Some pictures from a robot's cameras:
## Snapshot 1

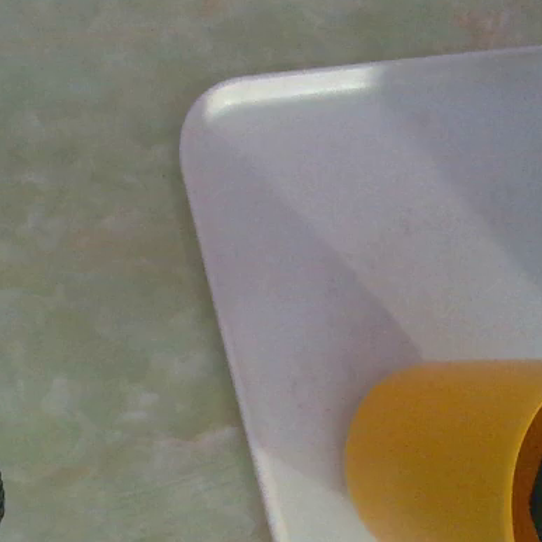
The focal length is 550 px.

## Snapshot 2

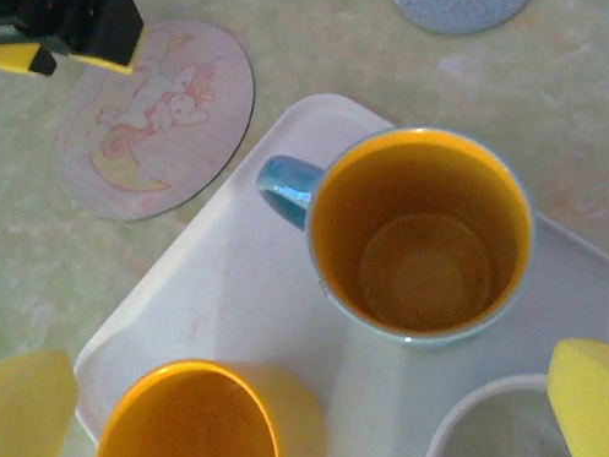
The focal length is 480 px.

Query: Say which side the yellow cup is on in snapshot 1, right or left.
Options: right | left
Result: right
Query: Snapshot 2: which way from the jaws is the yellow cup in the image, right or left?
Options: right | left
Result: left
